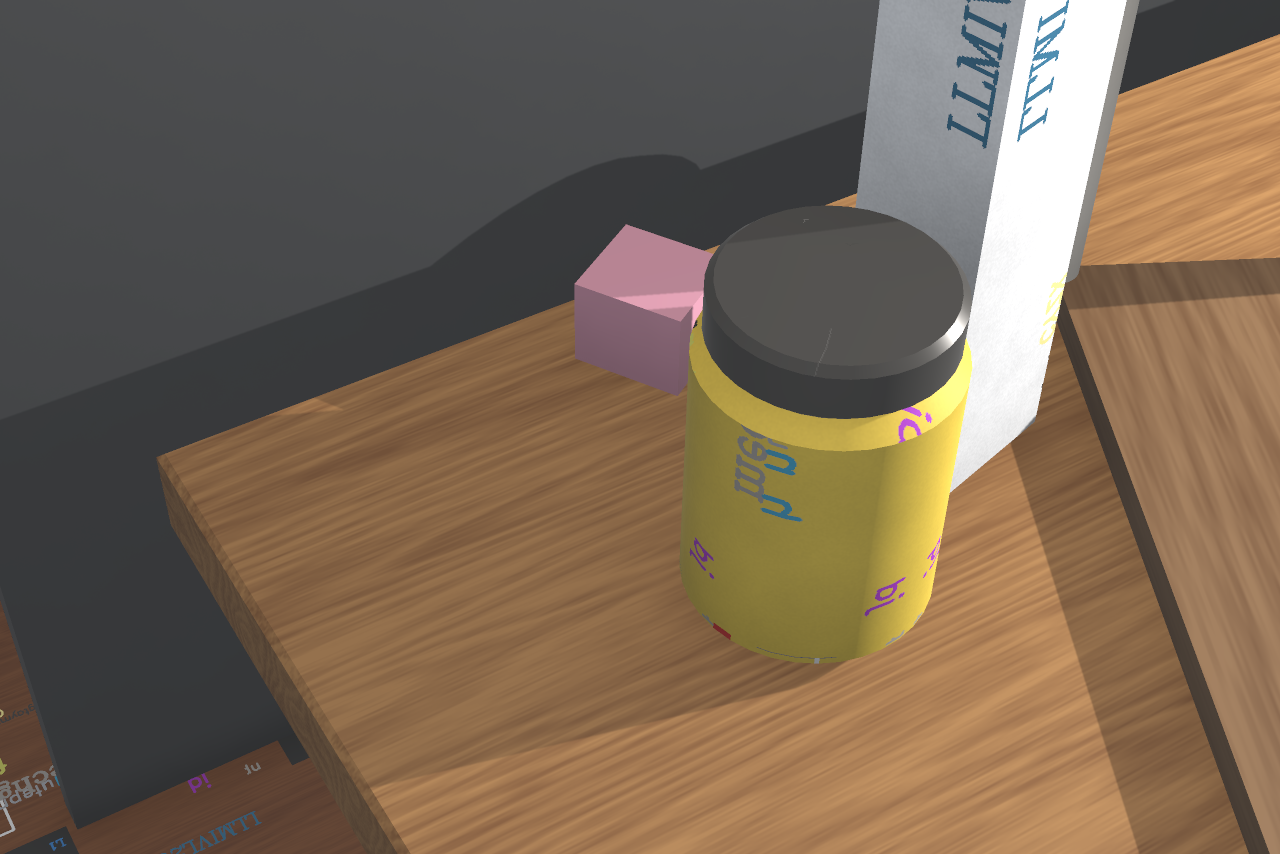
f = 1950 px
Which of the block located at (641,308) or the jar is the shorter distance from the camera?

jar

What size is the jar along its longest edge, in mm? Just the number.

106

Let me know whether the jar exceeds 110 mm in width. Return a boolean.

False

